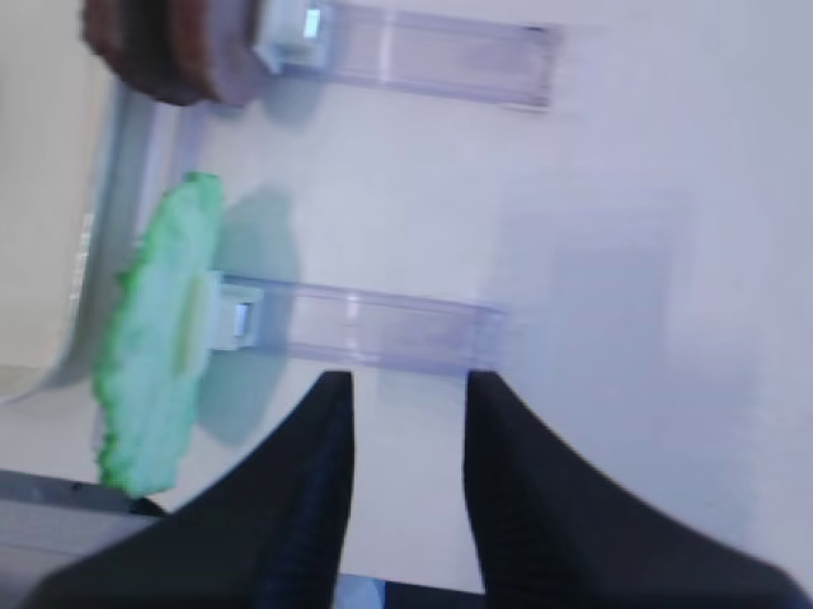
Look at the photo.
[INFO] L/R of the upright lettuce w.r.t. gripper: left
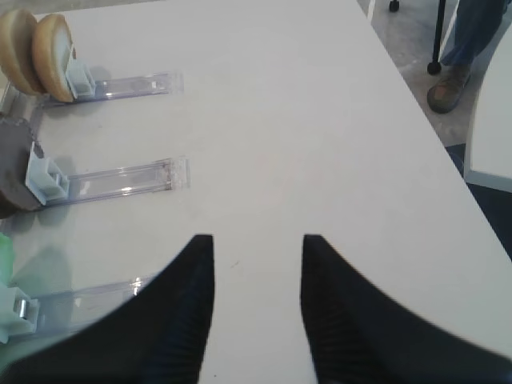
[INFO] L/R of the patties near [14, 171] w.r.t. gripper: left
